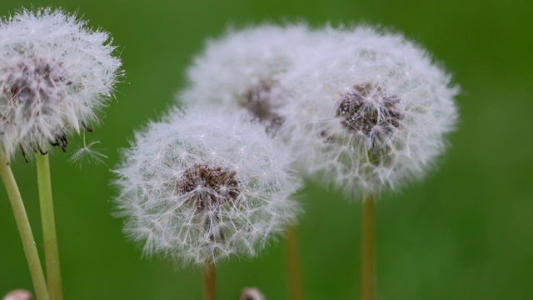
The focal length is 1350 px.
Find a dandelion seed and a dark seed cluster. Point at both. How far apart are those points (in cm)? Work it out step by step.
Dandelion seed: at (87, 154), depth ~ 29.9 cm
Dark seed cluster: at (370, 111), depth ~ 32.2 cm
Gap in the image plane ~ 6.5 cm
Depth gap = 32.2 - 29.9 = 2.3 cm
Total distance = sqrt(gap in the image plane**2 + depth gap**2) = sqrt(6.5**2 + 2.3**2) = 6.9 cm
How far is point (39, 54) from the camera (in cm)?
28.9
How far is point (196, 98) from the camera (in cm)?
37.0
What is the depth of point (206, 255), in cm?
29.6
